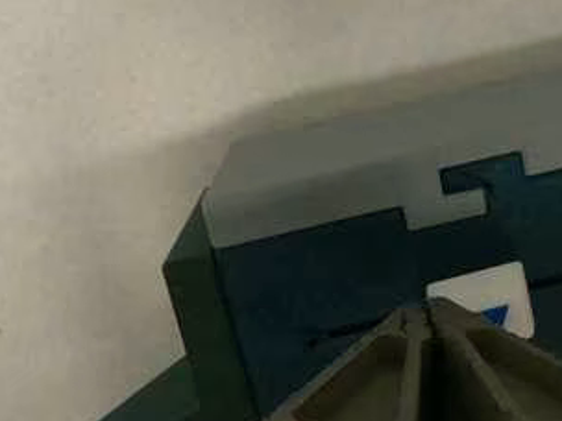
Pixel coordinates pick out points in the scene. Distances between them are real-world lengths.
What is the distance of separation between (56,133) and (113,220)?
3.0 centimetres

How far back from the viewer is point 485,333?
11.6 centimetres

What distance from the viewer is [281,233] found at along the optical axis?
154mm

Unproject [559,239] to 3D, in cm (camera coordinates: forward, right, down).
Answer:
(15.3, 5.5, 0.6)

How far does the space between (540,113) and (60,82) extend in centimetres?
13.8

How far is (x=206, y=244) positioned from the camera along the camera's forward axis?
6.27 inches

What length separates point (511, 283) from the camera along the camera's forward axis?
15.4cm

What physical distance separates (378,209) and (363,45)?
0.297ft

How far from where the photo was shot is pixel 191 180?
9.44 inches

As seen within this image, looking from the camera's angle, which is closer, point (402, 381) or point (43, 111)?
point (402, 381)

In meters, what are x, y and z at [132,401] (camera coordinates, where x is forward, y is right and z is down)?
(0.190, -0.033, 0.044)

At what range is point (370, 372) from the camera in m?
0.105

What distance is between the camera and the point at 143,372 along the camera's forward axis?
25.3cm

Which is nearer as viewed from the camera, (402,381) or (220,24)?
(402,381)

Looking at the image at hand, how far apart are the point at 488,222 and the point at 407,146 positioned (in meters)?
0.022

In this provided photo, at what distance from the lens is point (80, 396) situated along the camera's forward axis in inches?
10.05

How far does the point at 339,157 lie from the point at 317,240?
0.019 meters

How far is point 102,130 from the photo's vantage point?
23.7 cm

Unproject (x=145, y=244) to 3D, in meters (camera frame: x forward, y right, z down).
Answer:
(0.244, -0.039, 0.010)

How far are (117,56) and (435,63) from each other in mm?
91
